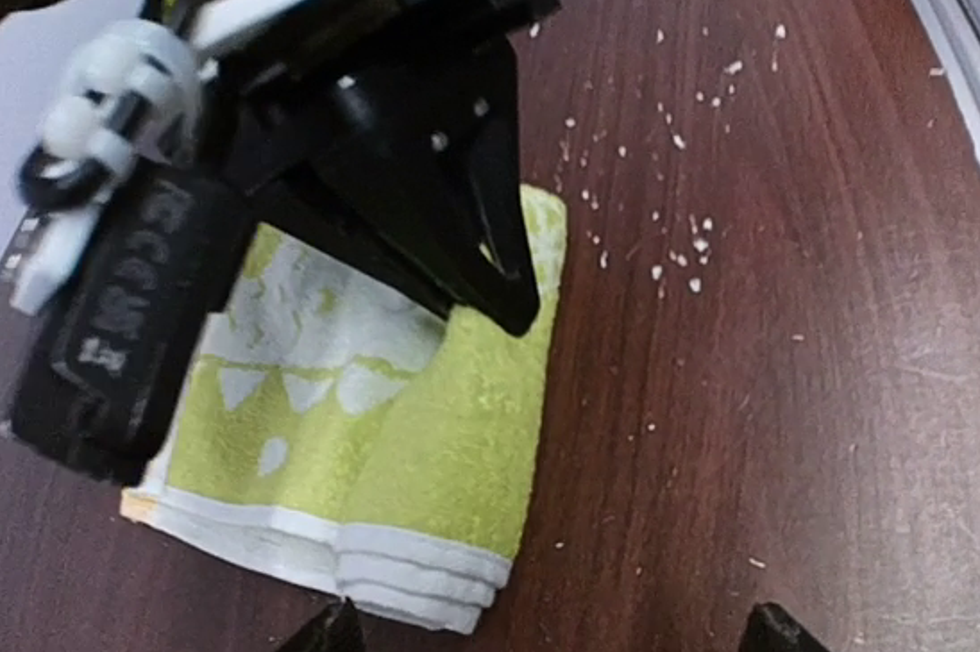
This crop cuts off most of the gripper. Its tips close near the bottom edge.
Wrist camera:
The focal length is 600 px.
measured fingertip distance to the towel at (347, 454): 9.1 cm.
